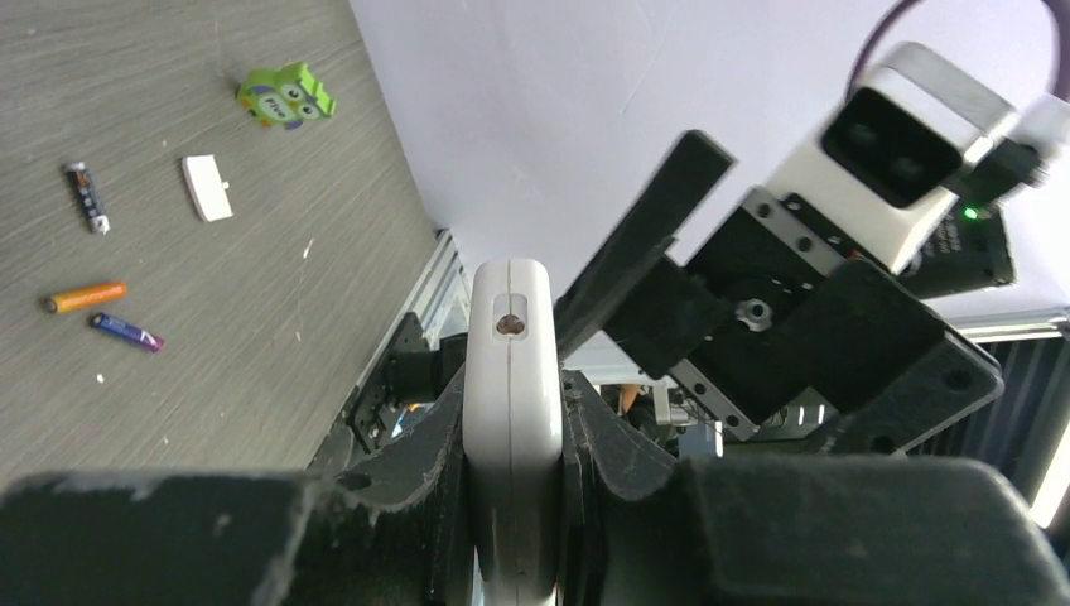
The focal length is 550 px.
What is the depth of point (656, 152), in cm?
77.2
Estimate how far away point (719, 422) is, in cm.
24.5
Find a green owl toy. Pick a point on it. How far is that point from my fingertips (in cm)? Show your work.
Where the fingertips would meet: pixel (523, 372), depth: about 14.9 cm
Green owl toy: pixel (288, 95), depth: about 46.1 cm
Ahead = object depth - fingertip depth = 46.1 - 14.9 = 31.2 cm
Right of the fingertips: about -20.7 cm
Down from the fingertips: about -19.6 cm
Distance = sqrt(ahead^2 + right^2 + down^2) = sqrt(31.2^2 + (-20.7)^2 + (-19.6)^2) = 42.3 cm
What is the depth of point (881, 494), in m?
0.03
